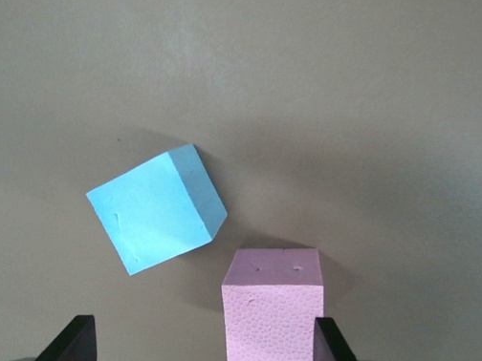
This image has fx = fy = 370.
Does the light blue block near (154,210) lie within pixel columns width / 2 to width?
=> no
To swap the light blue block near (154,210) and the pink block near (273,310), which way should someone at the camera slide the pink block near (273,310), left or right?
=> left
